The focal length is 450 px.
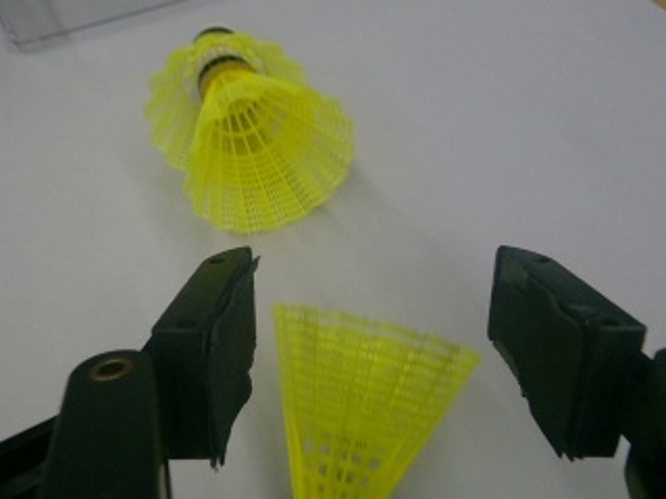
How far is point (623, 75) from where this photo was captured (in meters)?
0.254

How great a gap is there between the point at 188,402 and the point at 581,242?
0.187 m

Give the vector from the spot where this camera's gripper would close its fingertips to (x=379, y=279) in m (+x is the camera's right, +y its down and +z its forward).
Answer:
(0.010, 0.006, 0.071)

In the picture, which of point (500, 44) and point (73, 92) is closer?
point (73, 92)

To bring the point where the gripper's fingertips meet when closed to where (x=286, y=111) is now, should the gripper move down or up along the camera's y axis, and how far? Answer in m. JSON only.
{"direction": "up", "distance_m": 0.064}

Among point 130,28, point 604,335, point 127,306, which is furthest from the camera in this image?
point 130,28

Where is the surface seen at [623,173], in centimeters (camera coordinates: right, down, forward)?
(14.2, -3.7, 22.0)

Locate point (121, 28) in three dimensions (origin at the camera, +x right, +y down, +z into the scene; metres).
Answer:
(-0.114, -0.120, 0.243)

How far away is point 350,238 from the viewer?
0.192 metres

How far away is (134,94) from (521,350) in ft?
0.697

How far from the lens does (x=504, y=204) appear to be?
8.10 inches

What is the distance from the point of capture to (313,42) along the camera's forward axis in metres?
0.248

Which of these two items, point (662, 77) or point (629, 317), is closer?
point (629, 317)

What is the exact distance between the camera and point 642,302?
0.187m

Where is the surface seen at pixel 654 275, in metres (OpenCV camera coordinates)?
(0.139, 0.011, 0.193)

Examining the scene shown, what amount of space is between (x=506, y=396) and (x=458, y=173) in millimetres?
101

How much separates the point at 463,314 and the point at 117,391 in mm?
143

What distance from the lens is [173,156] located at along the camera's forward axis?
182 millimetres

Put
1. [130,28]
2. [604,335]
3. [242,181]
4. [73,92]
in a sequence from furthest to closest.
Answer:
[130,28]
[73,92]
[242,181]
[604,335]

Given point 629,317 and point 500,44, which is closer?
point 629,317

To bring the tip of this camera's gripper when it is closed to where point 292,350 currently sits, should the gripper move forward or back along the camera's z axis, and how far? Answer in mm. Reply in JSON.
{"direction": "forward", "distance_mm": 52}

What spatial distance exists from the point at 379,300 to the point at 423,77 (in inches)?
5.17

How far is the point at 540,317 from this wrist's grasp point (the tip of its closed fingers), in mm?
42

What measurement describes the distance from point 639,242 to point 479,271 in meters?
0.078

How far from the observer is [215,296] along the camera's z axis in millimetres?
79

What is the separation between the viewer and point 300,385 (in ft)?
0.498

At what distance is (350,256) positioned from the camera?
0.188 m
